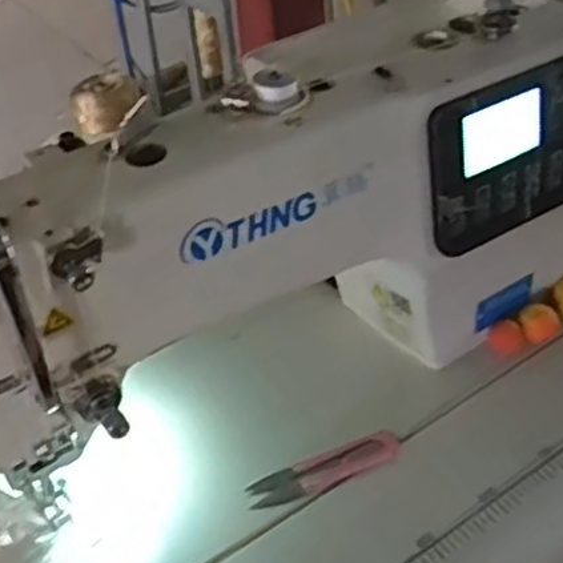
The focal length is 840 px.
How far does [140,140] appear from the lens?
1.484 ft

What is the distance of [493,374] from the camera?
1.991ft

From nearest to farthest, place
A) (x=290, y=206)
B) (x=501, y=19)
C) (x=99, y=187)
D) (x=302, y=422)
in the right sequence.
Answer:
(x=99, y=187), (x=290, y=206), (x=501, y=19), (x=302, y=422)

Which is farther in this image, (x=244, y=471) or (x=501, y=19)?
(x=244, y=471)

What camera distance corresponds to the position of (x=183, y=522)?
609 millimetres

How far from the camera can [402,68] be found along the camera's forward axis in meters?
0.48

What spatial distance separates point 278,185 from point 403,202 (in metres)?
0.08

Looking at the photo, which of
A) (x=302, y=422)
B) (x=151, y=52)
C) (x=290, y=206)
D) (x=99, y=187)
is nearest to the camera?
(x=99, y=187)

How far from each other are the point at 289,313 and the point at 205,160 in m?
0.23

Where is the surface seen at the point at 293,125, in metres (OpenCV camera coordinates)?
(0.006, -0.085, 0.450)

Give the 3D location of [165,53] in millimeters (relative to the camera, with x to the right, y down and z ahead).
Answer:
(-293, -575, 2071)

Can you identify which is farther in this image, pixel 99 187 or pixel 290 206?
pixel 290 206

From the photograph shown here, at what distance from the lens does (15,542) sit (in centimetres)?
49.9

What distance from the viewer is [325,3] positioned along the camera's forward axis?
44.94 inches

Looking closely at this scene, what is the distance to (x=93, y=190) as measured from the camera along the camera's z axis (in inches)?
16.08

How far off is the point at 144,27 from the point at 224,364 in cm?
157.9

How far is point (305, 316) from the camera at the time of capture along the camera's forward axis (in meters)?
0.66

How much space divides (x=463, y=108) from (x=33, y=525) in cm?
35.6

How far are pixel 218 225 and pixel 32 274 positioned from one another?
0.319ft

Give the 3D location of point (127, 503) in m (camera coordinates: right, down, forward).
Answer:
(-0.109, 0.156, 0.601)

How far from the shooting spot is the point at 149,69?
2.16m

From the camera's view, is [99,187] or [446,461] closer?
[99,187]

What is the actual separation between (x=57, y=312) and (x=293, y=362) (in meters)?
0.29
